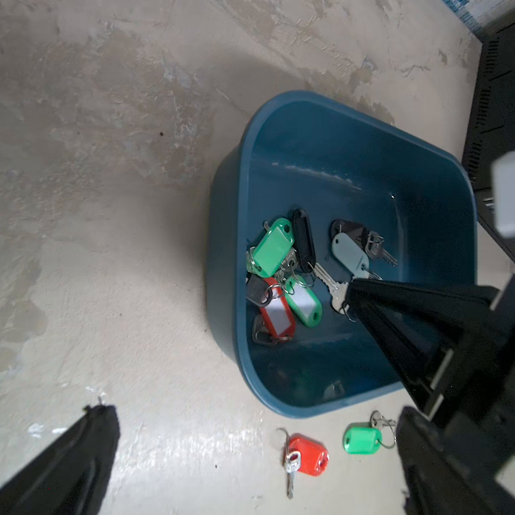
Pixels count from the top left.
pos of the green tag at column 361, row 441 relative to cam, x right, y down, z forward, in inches (3.7, 6.3, 10.5)
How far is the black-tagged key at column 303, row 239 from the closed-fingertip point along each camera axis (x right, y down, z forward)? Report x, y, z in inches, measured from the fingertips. (1.4, -2.4, 5.4)
